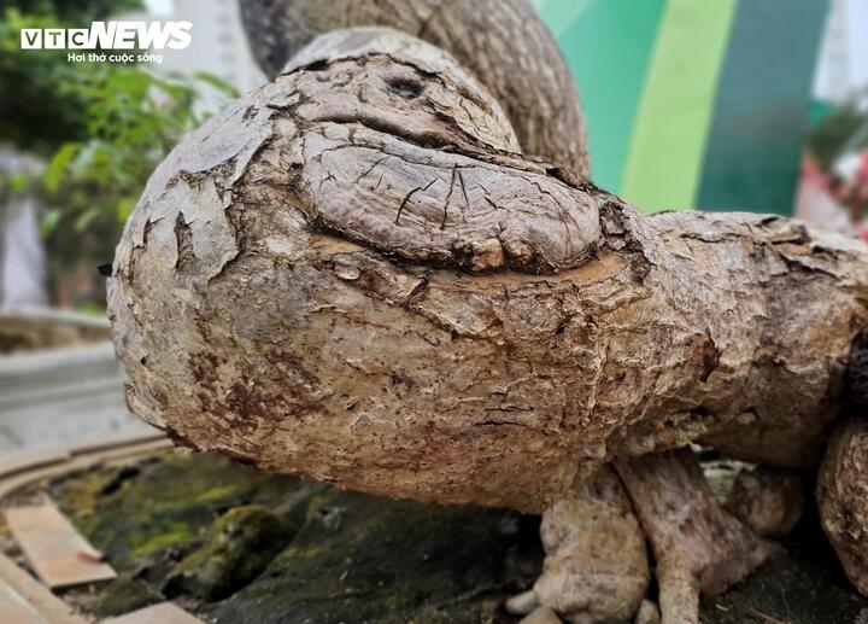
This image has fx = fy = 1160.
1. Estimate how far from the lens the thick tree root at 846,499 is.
Around 896 mm
